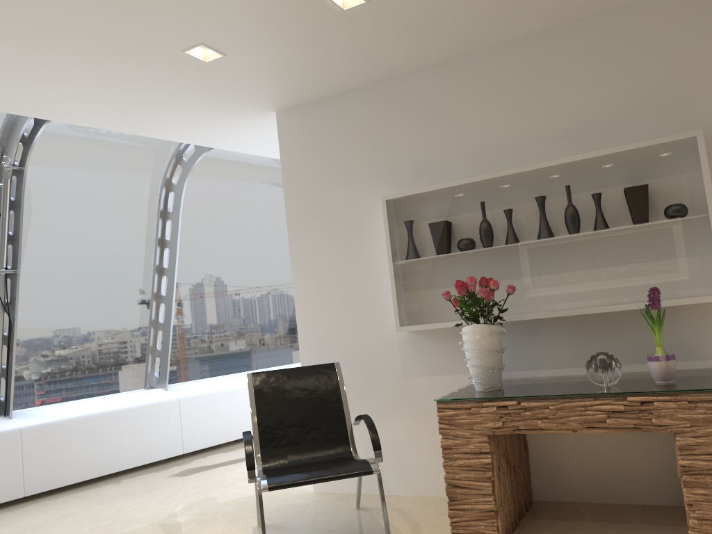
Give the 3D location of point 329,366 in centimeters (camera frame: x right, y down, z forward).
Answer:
(-18, 67, 416)

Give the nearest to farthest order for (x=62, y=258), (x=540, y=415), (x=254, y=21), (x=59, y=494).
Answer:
(x=540, y=415) < (x=254, y=21) < (x=59, y=494) < (x=62, y=258)

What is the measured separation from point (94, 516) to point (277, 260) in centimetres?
393

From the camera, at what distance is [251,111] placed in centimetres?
474

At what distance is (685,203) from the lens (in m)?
3.32

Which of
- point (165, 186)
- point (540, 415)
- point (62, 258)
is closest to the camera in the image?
point (540, 415)

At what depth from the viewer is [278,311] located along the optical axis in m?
7.99

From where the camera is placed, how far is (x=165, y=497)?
4871 mm

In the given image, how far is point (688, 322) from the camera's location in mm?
3446

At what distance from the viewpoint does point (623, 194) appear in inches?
137

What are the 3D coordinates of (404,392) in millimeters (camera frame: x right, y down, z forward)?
(332, 863, 4240)

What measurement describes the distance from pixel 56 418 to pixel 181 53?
3.58m

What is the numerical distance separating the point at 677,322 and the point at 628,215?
2.18 ft

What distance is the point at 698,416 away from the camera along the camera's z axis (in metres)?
2.73

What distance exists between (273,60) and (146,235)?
3181 mm

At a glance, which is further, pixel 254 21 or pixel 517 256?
pixel 517 256

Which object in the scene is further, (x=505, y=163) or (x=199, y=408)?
(x=199, y=408)

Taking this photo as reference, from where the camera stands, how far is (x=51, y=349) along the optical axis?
5858 mm

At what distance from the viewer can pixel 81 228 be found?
5.91 meters

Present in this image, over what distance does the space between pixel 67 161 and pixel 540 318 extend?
439 centimetres

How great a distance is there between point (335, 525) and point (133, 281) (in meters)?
3.71

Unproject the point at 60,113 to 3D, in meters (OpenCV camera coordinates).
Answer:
(-2.10, -1.09, 4.38)

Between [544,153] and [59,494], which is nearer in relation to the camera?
[544,153]
